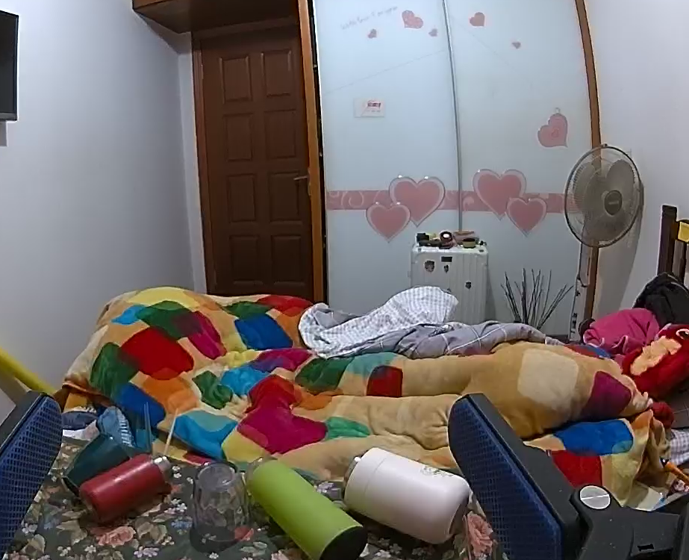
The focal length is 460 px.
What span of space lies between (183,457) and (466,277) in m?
1.565

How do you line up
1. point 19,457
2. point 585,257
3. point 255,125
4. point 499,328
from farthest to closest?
point 255,125, point 585,257, point 499,328, point 19,457

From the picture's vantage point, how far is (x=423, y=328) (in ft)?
3.676

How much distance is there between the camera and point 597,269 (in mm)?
2274

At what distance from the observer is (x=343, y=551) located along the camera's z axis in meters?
0.436

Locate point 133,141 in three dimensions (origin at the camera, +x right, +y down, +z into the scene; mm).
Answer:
(-1190, -808, 2377)

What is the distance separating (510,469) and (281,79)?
314.5cm

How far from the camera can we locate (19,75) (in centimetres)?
139.9

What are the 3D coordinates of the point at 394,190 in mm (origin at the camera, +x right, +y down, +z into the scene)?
(269, -464, 2383)

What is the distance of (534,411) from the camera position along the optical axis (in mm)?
812

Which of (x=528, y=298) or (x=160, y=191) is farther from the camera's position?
(x=160, y=191)

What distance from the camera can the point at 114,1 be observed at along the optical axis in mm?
2023

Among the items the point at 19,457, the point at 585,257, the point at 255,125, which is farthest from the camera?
the point at 255,125

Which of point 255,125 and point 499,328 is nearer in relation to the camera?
point 499,328

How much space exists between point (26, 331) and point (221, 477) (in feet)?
5.093

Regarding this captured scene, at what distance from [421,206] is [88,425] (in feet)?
6.311

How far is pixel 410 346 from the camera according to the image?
3.555 ft

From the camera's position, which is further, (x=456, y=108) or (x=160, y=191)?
(x=160, y=191)

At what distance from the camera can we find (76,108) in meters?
1.819

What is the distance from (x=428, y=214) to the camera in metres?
2.380

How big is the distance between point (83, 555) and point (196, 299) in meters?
0.946

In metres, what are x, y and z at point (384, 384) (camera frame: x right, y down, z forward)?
(0.094, 0.232, 1.014)

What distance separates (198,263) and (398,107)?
6.071 ft
